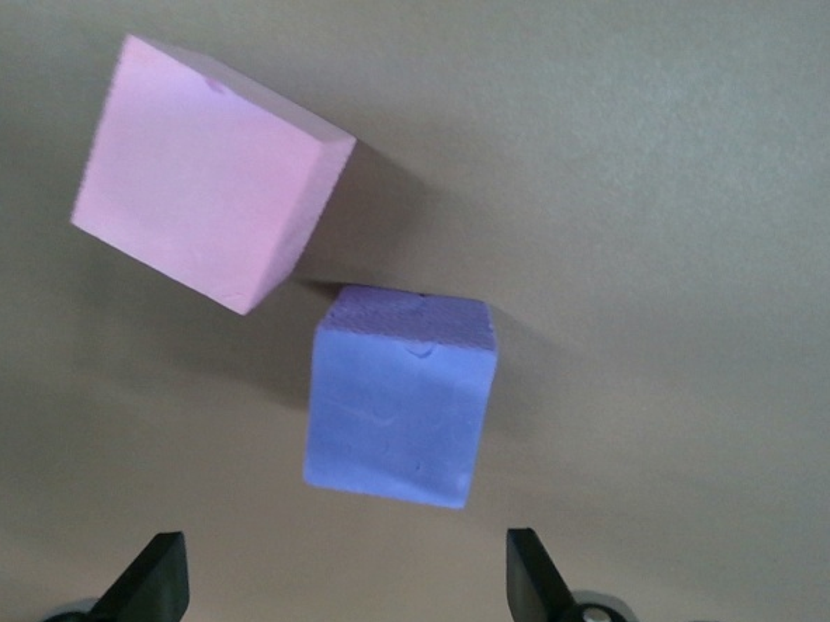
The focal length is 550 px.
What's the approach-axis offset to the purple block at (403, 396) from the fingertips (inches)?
around 0.5 inches

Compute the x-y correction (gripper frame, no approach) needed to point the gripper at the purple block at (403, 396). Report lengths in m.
0.017 metres right; 0.041 metres up

